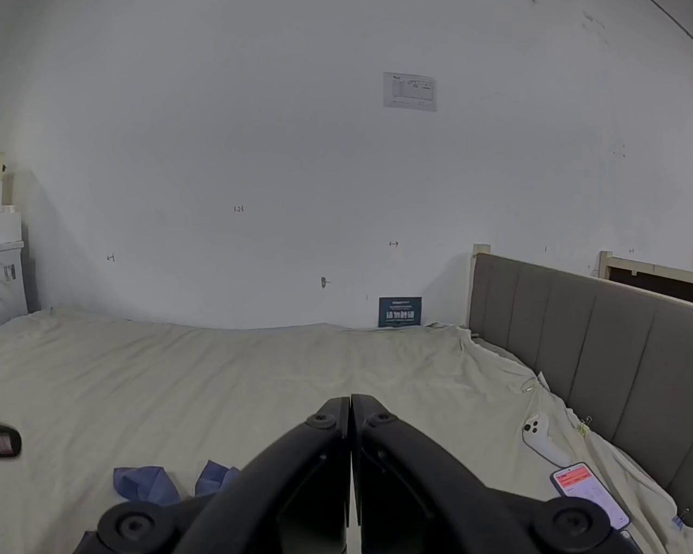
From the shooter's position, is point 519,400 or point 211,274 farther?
point 211,274

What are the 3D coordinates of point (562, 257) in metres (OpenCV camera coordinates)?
(1.034, -0.087, 1.240)

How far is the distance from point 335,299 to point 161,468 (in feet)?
2.93

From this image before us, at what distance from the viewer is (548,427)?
442 millimetres

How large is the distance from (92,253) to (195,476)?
1245mm

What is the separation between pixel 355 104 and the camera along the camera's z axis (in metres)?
1.09

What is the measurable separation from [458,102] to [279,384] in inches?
48.98

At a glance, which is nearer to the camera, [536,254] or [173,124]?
[173,124]

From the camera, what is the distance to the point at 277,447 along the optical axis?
0.07 m

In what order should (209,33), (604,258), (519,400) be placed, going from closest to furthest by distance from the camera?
(519,400) → (209,33) → (604,258)

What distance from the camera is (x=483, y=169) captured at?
1.16 meters

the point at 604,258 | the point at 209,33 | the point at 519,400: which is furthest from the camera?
the point at 604,258

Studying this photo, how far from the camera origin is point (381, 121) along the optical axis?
1106 mm

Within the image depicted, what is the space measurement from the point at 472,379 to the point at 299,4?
1570 mm

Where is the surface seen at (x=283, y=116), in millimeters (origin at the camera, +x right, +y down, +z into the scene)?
(-250, -623, 1079)

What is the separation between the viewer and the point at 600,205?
3.960ft

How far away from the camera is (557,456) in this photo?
0.40 metres

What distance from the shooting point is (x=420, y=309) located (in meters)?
1.24

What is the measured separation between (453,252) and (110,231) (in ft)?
4.91

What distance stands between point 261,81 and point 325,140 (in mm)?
373

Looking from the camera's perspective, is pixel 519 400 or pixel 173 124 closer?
pixel 519 400

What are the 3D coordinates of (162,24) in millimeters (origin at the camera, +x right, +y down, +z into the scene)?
(-875, -1165, 935)

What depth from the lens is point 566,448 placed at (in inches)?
16.32
